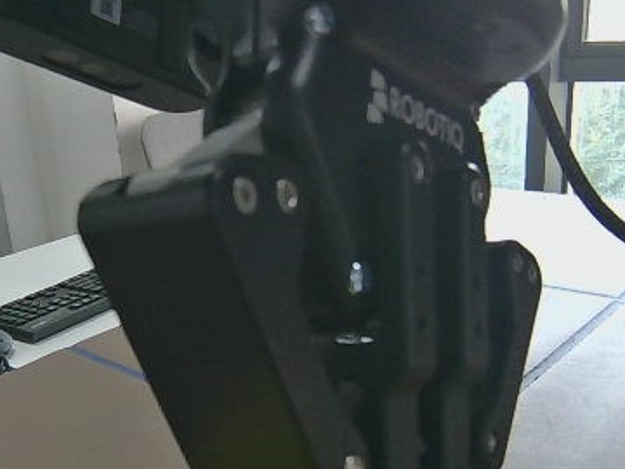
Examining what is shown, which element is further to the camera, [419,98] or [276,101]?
[419,98]

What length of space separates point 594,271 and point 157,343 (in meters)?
0.87

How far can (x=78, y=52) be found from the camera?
0.20 m

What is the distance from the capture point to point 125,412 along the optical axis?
2.160ft

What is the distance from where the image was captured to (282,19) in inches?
6.09

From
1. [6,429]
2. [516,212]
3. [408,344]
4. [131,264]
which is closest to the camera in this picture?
[131,264]

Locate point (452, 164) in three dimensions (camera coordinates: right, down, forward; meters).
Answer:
(0.030, -0.015, 0.183)

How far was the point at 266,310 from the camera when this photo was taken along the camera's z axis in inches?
5.22

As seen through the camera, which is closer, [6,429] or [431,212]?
[431,212]

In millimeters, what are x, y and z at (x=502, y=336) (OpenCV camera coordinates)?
(45, 24, 197)

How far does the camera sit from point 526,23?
17.0 centimetres

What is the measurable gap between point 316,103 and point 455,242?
0.05 m

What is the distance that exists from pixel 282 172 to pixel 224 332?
0.03 meters

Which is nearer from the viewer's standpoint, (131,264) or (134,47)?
(131,264)

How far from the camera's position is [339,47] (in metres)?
0.15

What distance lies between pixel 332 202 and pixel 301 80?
22 millimetres

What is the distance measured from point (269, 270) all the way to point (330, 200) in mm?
22

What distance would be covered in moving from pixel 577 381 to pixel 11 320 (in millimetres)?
749

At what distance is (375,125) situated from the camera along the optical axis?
0.16 meters

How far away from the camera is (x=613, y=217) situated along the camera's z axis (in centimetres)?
26.9

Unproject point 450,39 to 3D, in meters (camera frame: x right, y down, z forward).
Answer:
(0.027, -0.039, 0.171)

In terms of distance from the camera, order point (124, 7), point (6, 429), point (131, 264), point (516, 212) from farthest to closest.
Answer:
point (516, 212), point (6, 429), point (124, 7), point (131, 264)

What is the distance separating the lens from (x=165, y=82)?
22.0cm
